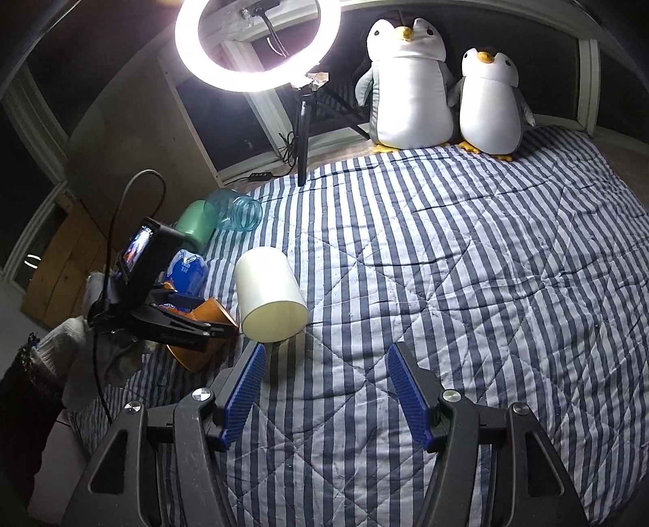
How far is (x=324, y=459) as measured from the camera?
0.682 ft

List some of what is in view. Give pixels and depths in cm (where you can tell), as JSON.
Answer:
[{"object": "glowing round ring light", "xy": [260, 45]}, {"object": "blue-and-white striped quilted bedspread", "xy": [467, 284], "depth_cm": 25.6}]

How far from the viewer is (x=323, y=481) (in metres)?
0.193

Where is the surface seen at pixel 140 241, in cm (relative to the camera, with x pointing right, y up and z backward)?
(-18.2, 3.9, -19.4)

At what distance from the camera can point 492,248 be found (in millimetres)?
264

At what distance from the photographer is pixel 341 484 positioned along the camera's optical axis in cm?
18.7

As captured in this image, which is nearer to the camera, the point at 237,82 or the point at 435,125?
the point at 237,82

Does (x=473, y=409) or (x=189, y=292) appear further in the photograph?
(x=189, y=292)

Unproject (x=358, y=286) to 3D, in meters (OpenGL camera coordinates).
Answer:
(0.040, -0.007, -0.305)

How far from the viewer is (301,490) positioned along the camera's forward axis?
19.1cm

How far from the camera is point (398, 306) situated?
27.3 cm

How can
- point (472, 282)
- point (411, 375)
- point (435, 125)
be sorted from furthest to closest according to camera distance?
point (435, 125)
point (472, 282)
point (411, 375)

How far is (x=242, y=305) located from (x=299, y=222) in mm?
197

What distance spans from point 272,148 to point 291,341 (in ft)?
1.746

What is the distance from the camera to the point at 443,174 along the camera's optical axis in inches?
14.26

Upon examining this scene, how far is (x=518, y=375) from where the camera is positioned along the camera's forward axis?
0.603 feet

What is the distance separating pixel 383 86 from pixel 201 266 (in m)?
0.472

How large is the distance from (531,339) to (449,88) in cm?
45.3
